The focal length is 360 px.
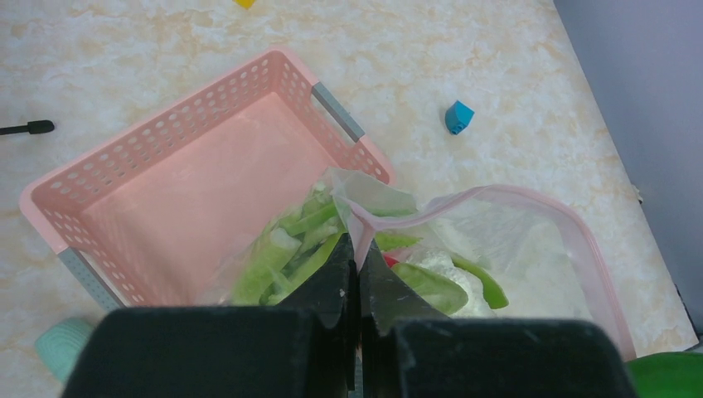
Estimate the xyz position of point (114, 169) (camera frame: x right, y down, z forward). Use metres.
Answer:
(-0.252, -0.031, 0.370)

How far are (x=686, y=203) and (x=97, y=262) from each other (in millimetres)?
838

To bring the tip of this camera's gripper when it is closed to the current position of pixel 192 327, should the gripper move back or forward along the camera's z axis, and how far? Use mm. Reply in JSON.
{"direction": "back", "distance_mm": 117}

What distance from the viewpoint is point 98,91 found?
1.384ft

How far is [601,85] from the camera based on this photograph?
2.246 feet

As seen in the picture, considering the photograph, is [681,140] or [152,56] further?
[681,140]

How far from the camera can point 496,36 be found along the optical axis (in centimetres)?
62.1

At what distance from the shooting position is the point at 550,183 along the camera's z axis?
56.7 cm

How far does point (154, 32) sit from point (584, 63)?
761mm

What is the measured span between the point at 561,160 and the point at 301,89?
1.437 ft

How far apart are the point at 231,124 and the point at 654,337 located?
2.275ft

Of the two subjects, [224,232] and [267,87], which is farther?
[267,87]

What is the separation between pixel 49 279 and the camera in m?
0.362

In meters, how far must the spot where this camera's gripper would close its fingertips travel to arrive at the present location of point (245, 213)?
0.310

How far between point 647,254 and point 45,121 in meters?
0.863

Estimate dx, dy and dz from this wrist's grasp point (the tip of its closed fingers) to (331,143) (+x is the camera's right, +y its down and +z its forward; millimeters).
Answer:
(-33, -90, 310)

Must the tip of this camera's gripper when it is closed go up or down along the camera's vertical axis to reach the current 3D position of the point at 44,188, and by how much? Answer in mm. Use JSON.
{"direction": "up", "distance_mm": 29}

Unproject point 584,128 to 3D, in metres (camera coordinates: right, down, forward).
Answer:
(0.398, -0.123, 0.621)

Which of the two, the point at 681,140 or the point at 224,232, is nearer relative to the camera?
the point at 224,232

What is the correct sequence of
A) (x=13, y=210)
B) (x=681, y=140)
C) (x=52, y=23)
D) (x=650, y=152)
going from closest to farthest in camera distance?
1. (x=13, y=210)
2. (x=52, y=23)
3. (x=681, y=140)
4. (x=650, y=152)

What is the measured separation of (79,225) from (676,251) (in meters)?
0.883

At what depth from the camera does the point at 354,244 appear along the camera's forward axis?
13.1cm

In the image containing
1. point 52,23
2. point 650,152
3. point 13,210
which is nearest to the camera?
point 13,210

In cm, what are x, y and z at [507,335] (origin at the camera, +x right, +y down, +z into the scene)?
(1.3, 1.2, 3.2)

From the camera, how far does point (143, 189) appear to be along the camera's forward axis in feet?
1.330

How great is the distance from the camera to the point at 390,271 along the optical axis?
102 mm

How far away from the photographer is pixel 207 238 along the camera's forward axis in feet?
1.346
